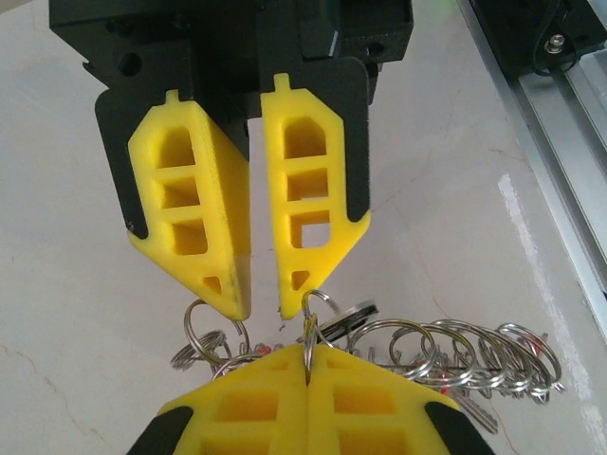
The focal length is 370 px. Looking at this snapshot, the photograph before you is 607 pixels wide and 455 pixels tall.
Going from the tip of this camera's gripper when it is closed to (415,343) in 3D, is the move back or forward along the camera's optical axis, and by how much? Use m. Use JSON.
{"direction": "forward", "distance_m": 0.147}

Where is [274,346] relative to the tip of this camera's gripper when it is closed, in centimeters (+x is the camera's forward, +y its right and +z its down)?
(16.8, -2.2, 4.9)

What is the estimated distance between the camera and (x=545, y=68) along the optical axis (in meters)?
0.274

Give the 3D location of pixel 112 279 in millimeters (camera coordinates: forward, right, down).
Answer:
(319, -165, 45)

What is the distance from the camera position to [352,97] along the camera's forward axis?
0.090 m

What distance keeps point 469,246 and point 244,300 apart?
0.623 feet

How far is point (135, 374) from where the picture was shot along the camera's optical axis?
28.3cm

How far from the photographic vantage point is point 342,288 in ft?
0.864

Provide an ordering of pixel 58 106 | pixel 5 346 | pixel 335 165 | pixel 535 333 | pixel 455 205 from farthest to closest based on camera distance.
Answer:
pixel 58 106, pixel 5 346, pixel 455 205, pixel 535 333, pixel 335 165

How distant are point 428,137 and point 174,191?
0.233 m

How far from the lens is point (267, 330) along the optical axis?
0.267 metres

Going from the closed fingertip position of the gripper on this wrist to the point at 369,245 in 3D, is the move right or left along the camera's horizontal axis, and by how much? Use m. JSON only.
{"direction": "right", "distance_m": 0.046}

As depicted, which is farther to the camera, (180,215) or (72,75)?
(72,75)

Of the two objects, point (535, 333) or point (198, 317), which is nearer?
point (535, 333)

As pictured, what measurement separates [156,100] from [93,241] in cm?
29.3

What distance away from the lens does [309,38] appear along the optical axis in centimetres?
8.8

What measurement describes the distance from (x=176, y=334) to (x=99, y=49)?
0.765ft

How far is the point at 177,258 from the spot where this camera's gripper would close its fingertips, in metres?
0.045

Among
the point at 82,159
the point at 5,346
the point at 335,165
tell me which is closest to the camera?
the point at 335,165

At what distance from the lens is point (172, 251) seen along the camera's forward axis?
0.333 ft

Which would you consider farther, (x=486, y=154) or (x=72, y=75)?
(x=72, y=75)

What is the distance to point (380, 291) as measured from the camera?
256mm

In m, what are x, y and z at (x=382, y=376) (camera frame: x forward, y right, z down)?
(0.073, 0.016, 0.030)

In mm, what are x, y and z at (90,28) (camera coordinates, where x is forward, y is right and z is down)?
(89, -52, -48)

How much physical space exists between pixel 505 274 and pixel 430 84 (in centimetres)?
16.1

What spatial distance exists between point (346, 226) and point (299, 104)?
3.3 centimetres

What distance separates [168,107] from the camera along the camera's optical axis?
0.094m
